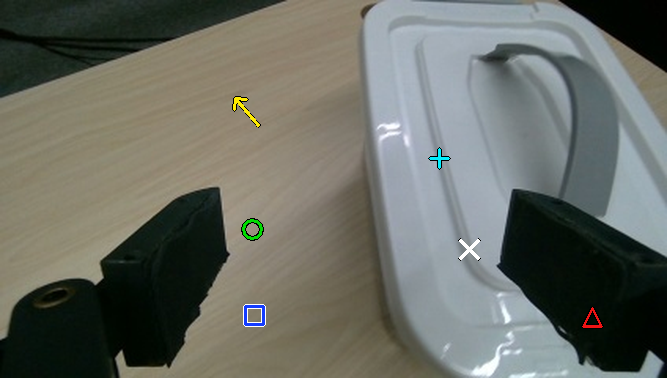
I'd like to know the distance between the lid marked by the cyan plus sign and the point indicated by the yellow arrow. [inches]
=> 9.8
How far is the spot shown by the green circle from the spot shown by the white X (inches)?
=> 7.3
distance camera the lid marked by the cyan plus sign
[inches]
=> 7.2
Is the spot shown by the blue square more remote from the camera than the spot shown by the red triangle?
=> yes
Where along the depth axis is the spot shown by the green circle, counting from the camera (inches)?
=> 11.5
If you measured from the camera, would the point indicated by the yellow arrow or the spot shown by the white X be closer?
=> spot shown by the white X
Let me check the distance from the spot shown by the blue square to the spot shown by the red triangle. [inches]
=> 9.2
